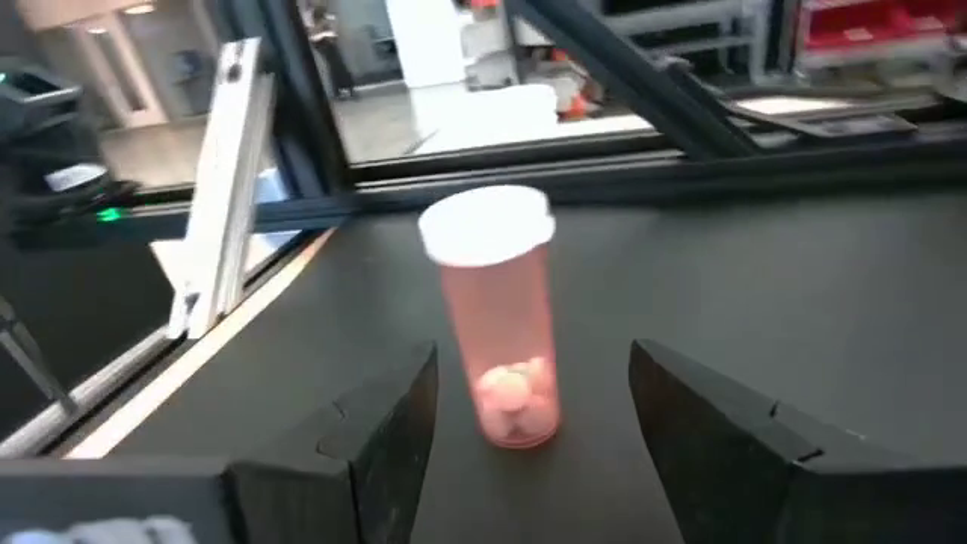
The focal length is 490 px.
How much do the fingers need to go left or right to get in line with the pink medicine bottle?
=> Left by 0.8 cm
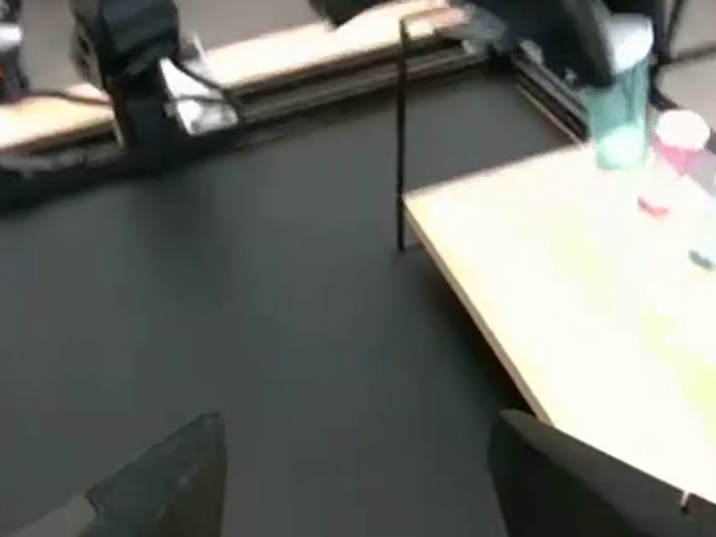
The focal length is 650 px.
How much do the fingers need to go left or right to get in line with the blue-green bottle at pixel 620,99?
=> Right by 12.3 cm
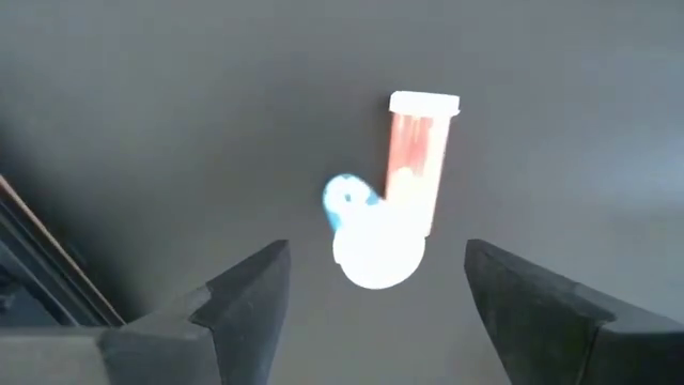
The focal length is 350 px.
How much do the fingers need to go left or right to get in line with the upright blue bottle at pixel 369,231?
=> Left by 0.3 cm
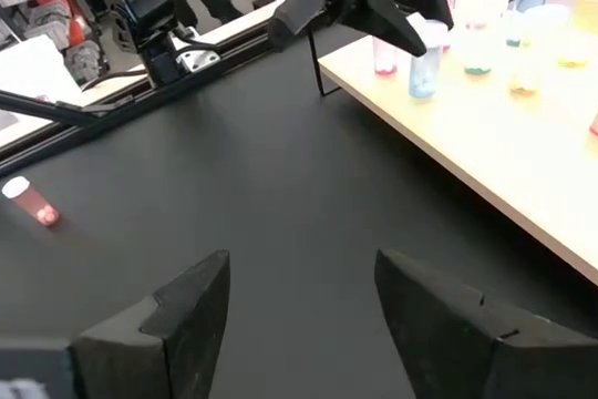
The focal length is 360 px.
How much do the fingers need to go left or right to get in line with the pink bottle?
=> Left by 28.6 cm
